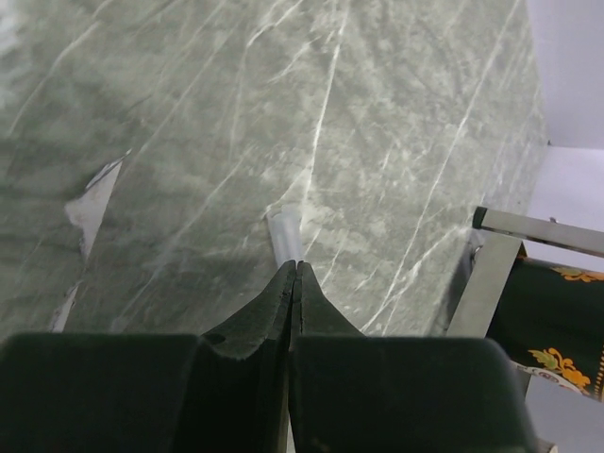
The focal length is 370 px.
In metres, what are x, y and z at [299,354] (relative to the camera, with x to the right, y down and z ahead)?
(-0.001, 0.012, 0.033)

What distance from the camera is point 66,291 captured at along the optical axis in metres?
0.10

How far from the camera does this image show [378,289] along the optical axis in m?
0.24

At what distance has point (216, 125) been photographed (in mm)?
124

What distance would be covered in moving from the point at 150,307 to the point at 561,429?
2.091 ft

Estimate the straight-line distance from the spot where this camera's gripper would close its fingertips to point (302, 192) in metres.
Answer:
0.04

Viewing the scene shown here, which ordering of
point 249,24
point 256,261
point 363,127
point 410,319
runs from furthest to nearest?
point 410,319 → point 363,127 → point 256,261 → point 249,24

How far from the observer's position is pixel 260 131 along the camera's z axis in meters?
0.14

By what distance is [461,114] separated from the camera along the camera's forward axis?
0.927ft

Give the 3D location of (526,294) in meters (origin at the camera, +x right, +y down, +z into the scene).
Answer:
(0.185, 0.060, 0.313)

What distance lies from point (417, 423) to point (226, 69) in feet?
0.39

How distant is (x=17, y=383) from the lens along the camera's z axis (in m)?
0.03

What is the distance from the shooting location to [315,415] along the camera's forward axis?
3.0 cm

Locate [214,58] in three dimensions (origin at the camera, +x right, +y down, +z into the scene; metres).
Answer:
(-0.030, -0.053, 0.118)

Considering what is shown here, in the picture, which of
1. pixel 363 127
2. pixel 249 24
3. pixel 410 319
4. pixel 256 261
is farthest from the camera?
pixel 410 319

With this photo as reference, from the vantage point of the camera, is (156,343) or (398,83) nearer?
(156,343)

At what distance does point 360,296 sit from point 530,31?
0.34 m

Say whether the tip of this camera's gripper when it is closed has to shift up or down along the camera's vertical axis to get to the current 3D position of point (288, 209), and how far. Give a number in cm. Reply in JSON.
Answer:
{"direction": "up", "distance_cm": 2.5}

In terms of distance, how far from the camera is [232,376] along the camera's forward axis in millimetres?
46

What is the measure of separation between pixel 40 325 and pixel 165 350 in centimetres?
8.7

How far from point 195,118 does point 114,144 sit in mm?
27

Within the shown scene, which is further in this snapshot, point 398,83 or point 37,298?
point 398,83

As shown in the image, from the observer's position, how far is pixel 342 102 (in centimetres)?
17.1

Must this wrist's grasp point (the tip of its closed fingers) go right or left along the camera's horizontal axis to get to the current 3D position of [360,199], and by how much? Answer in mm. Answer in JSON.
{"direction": "right", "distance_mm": 33}

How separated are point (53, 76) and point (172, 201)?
45 millimetres

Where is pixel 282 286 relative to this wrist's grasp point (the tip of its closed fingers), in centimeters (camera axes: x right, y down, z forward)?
(-0.3, 0.0, -3.7)

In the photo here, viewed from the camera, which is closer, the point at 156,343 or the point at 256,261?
the point at 156,343
